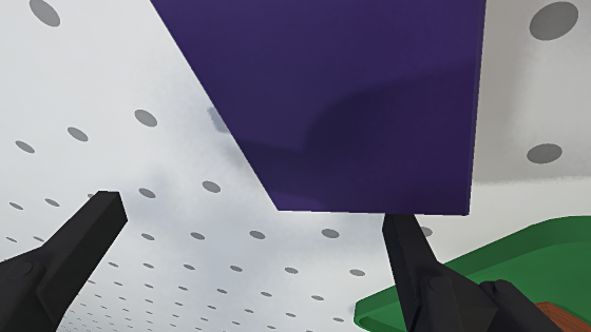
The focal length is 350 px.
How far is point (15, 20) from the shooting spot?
129mm

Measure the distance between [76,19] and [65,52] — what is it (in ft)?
0.062

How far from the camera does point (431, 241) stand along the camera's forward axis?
0.175 metres

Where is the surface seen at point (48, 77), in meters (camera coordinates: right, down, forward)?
(-0.101, -0.036, 0.149)

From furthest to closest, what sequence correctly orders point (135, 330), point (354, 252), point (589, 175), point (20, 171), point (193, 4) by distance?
point (135, 330)
point (20, 171)
point (354, 252)
point (589, 175)
point (193, 4)

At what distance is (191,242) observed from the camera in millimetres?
251

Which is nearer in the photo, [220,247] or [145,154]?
[145,154]

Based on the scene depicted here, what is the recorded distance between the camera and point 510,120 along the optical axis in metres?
0.110

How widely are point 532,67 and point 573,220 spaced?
0.249ft

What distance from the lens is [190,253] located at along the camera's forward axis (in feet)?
0.877

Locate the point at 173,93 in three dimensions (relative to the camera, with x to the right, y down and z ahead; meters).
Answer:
(-0.047, -0.028, 0.138)

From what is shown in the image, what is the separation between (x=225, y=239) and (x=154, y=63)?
0.134 m

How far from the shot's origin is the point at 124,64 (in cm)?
13.3

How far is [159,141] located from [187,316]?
13.71 inches

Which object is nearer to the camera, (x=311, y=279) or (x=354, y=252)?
(x=354, y=252)

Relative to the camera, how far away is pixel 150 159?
179 mm

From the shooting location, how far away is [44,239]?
0.328m

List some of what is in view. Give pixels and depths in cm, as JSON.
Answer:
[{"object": "tray", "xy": [553, 279], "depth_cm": 16.9}, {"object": "block", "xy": [341, 88], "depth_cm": 7.0}]
